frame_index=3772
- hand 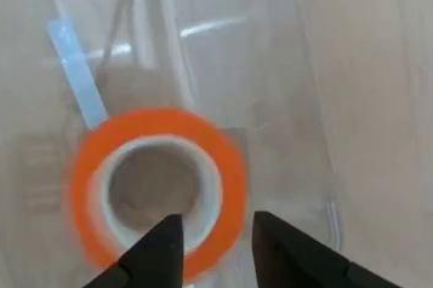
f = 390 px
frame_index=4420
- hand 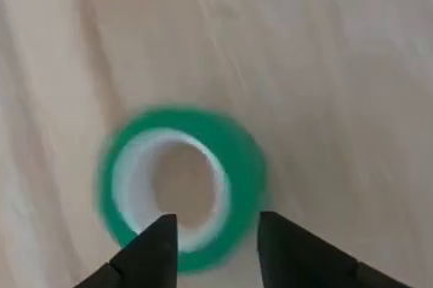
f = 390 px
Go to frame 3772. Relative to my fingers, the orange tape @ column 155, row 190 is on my left.
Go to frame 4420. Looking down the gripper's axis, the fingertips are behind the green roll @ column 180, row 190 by 6.0 cm.
